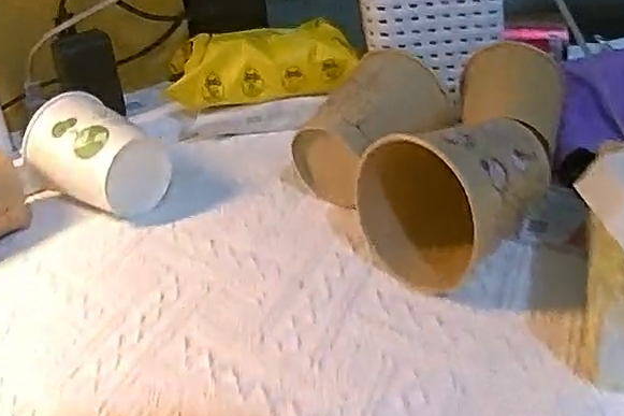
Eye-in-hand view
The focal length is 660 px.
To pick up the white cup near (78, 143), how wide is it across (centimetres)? 5.9
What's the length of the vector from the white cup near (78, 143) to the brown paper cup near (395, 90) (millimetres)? 190
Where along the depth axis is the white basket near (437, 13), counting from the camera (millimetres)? 402
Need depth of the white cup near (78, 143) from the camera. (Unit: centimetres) 38.8
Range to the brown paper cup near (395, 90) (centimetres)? 35.8
